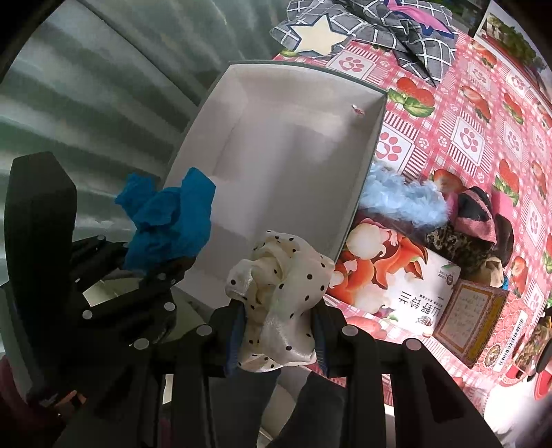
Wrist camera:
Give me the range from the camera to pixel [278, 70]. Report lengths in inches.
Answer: 8.2 in.
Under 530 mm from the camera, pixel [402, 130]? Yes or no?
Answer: Yes.
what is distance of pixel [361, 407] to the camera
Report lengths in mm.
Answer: 40 mm.
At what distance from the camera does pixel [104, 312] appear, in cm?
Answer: 8.3 cm.
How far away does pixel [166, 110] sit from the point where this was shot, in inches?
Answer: 21.7 in.
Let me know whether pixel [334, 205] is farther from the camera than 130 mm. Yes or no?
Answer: Yes.
